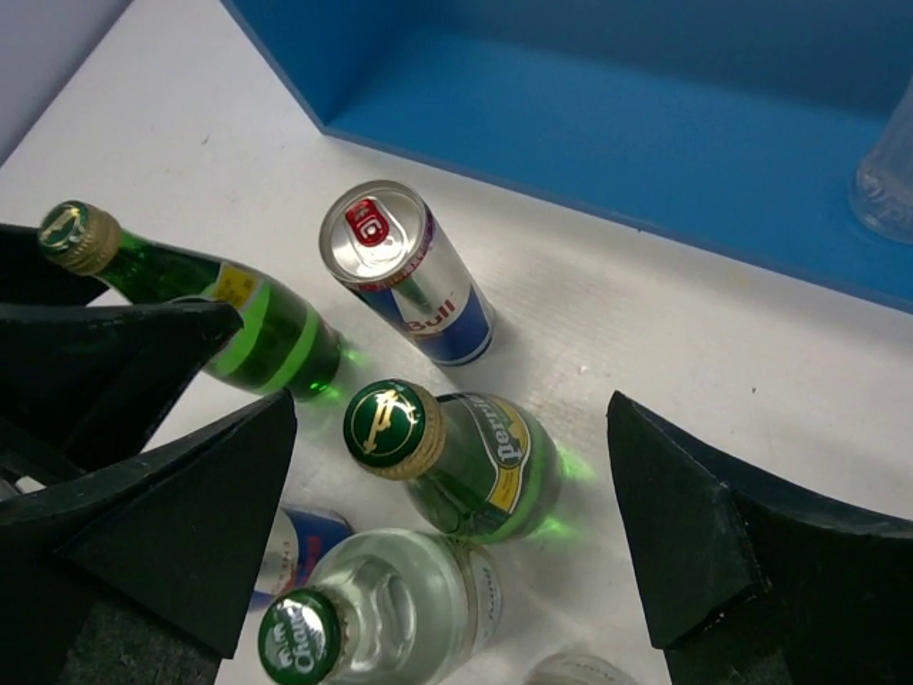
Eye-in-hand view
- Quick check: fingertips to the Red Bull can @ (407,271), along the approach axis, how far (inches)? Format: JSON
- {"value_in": 3.8}
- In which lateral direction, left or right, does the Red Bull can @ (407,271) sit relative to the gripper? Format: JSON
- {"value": "left"}
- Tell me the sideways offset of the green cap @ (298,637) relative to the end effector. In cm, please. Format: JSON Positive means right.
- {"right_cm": -4.4}
